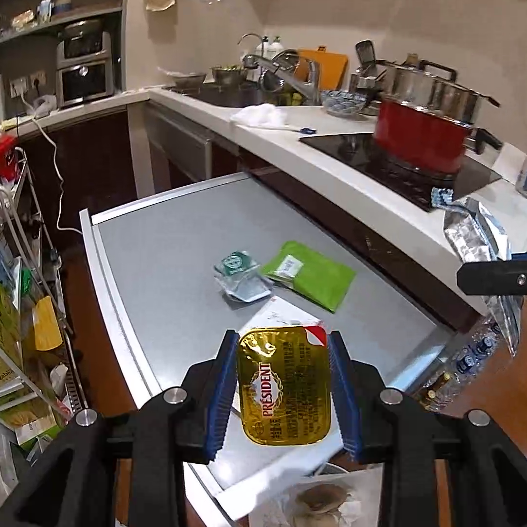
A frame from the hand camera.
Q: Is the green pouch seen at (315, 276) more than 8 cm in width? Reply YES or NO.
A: YES
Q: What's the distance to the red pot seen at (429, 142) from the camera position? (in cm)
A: The depth is 44 cm.
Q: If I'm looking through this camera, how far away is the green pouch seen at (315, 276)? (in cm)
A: That's 41 cm.
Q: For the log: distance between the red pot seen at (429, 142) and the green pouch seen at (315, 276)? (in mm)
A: approx 311 mm
